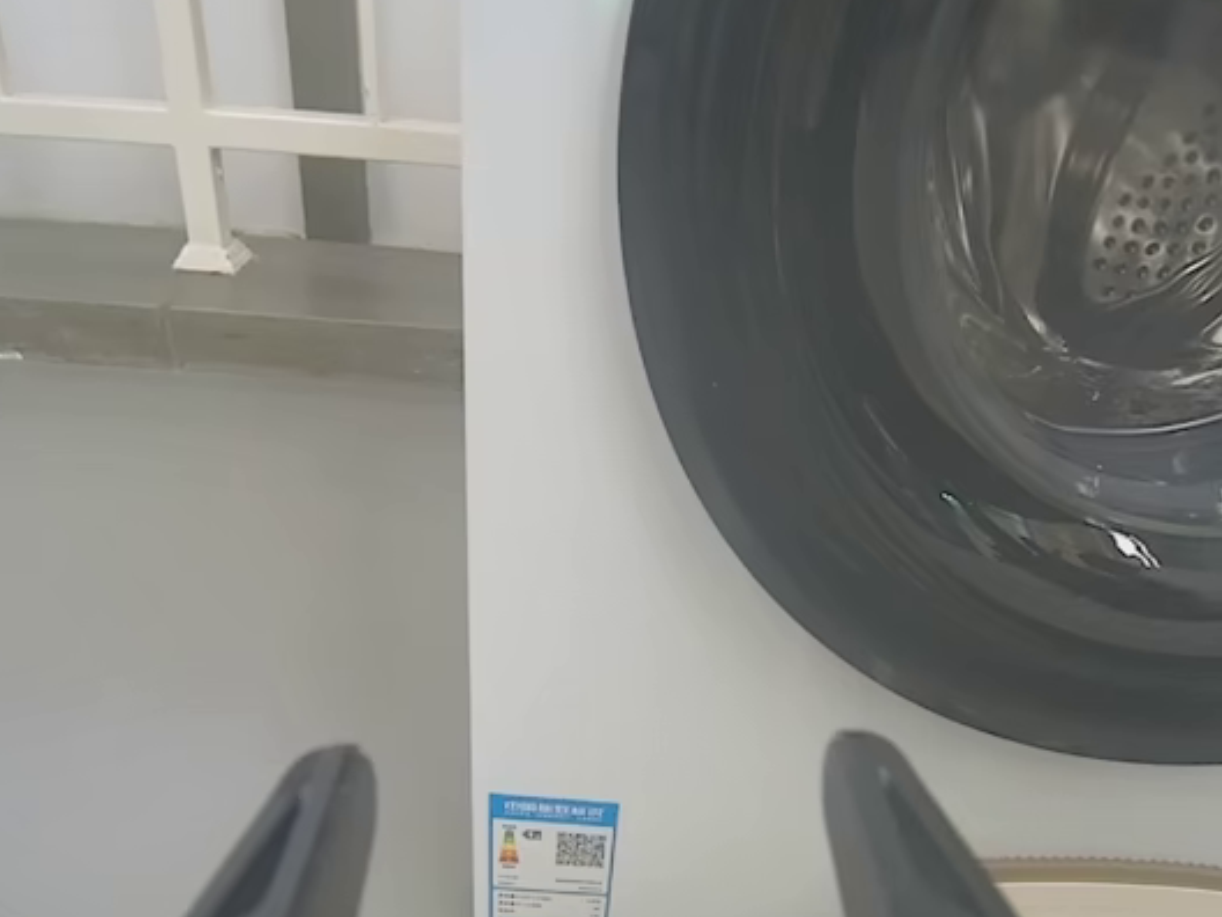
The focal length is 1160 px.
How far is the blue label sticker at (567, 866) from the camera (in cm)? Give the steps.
Physical size ≈ 6.5 cm
Opposite edges: (487, 862), (614, 869)
Apparent size = sqrt((614 - 487)^2 + (869 - 862)^2) = 127 px
Distance from the camera = focal length * physical size / apparent size = 1160 * 6.5 / 127 = 59.4 cm
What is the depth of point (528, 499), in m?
0.468
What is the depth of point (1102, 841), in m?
0.590
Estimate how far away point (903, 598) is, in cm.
46.1
